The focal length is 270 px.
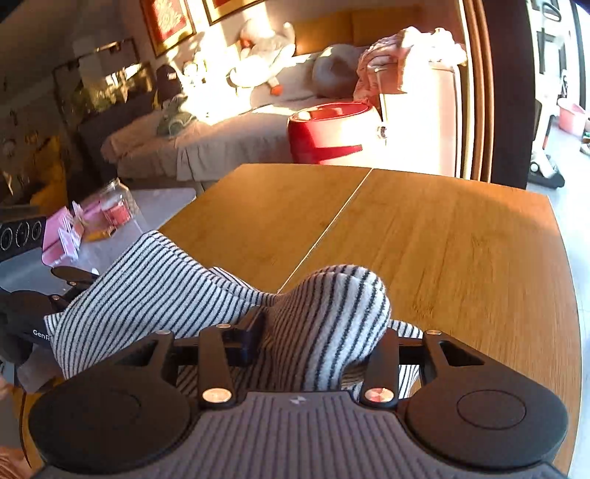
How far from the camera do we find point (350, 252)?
10.56 inches

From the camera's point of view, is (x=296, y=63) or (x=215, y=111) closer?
(x=296, y=63)

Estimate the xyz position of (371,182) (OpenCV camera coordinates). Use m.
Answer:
(0.103, -0.094, 0.367)

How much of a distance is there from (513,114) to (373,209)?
3.787 feet

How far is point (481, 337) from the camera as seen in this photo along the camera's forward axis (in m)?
0.164

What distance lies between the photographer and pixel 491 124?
0.764 m

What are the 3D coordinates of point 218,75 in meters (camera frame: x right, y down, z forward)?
(-0.583, -1.297, 1.696)

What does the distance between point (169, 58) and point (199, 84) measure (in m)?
0.629

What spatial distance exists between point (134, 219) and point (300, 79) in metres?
1.193

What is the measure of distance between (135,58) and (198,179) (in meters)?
2.251

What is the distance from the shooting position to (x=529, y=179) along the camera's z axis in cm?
111.6

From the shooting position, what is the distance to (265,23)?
1375 mm

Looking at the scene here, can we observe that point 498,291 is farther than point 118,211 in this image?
No

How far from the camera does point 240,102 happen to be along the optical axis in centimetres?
167.3

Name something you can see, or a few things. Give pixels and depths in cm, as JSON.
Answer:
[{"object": "bench", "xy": [461, 258], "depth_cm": 22.6}, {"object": "bed", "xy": [221, 140], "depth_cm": 120.8}]

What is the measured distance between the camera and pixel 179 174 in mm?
1502

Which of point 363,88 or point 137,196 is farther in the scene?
point 137,196

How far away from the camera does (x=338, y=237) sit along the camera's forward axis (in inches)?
11.50
